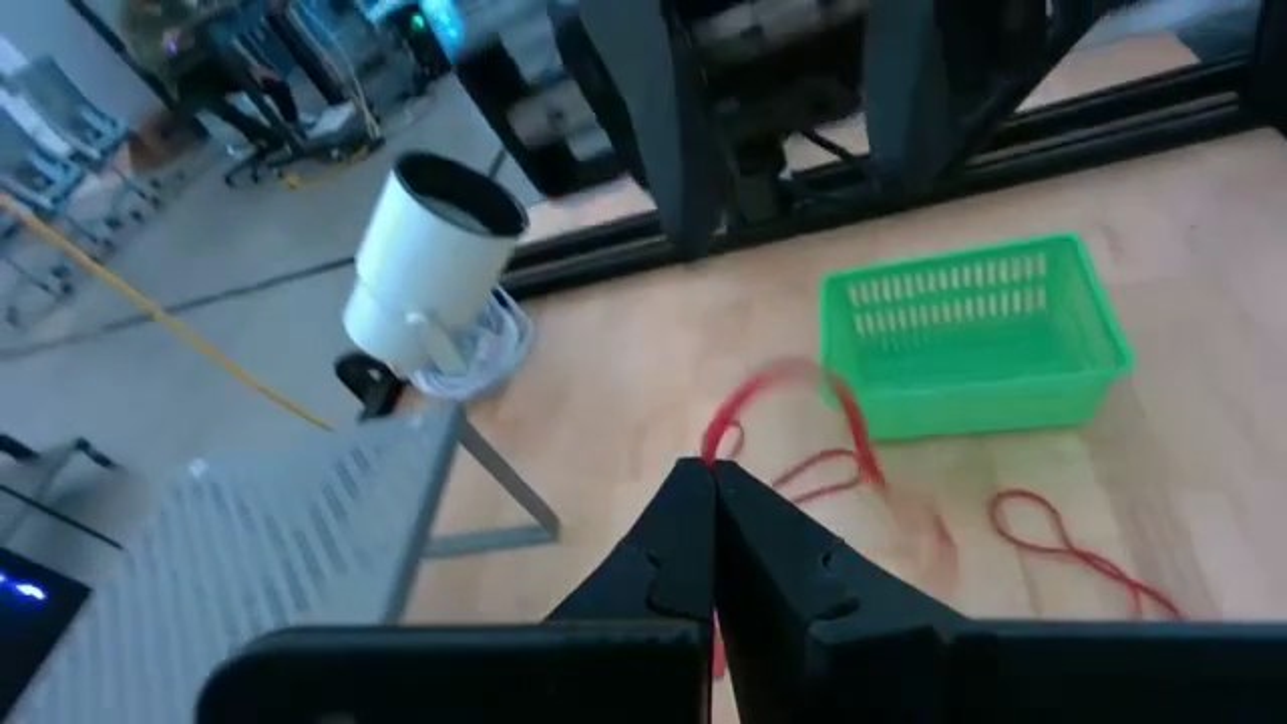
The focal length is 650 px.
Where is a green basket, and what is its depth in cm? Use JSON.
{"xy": [976, 344], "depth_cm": 42.0}
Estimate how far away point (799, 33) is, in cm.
16.2
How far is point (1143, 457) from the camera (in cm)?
33.6
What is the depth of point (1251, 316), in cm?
36.5
